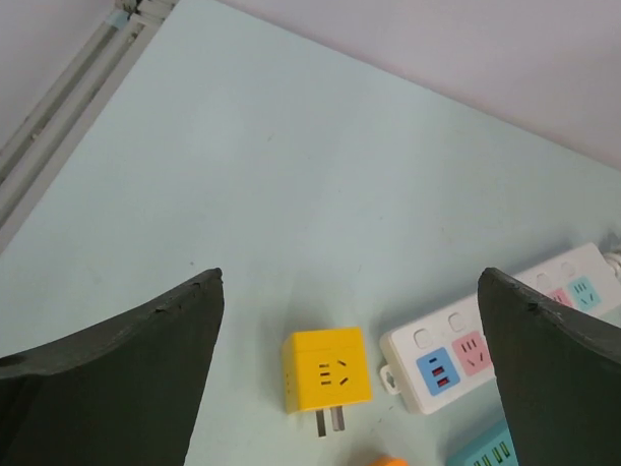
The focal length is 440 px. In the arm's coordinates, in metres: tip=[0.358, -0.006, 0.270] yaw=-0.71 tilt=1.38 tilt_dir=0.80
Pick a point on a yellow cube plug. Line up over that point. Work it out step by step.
Yellow cube plug: at (327, 369)
Where the gripper would land: (262, 389)
Gap right in the image ≈ 0.042 m
Gap up in the image ≈ 0.008 m
Image right, in the arm's axes = (cos(yaw), sin(yaw)) = (cos(-0.71), sin(-0.71)) = (0.758, -0.652)
Image up, in the arm's axes = (-sin(yaw), cos(yaw)) = (0.652, 0.758)
Move = gap right × image right + gap up × image up = 0.042 × (0.758, -0.652) + 0.008 × (0.652, 0.758) = (0.037, -0.021) m
New position = tip + move = (0.358, -0.006) + (0.037, -0.021) = (0.395, -0.027) m
Length of the move = √(0.037² + (-0.021)²) = 0.043 m
Lined up to begin with (within 0.02 m)? 0.043 ≥ 0.02, so no
